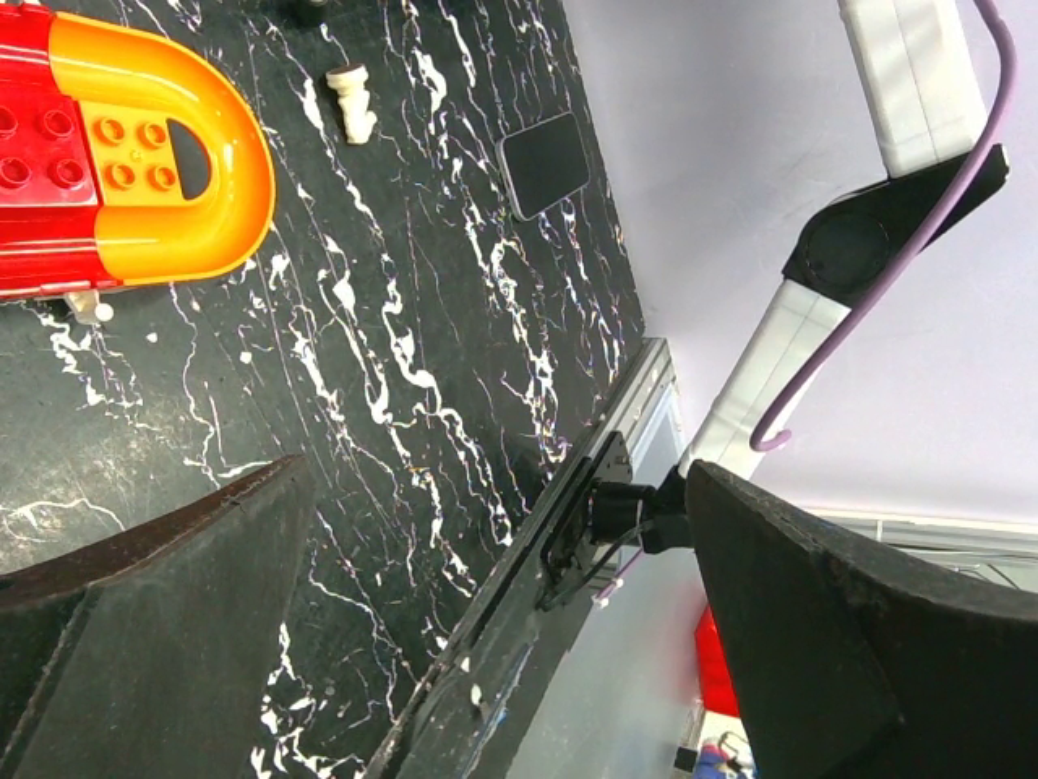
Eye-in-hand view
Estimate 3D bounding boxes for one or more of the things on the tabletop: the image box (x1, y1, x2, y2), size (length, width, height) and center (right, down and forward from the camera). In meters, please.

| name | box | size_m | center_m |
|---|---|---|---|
| white chess piece | [326, 65, 378, 144] | [0.042, 0.020, 0.021] | [-0.099, -0.172, 0.381] |

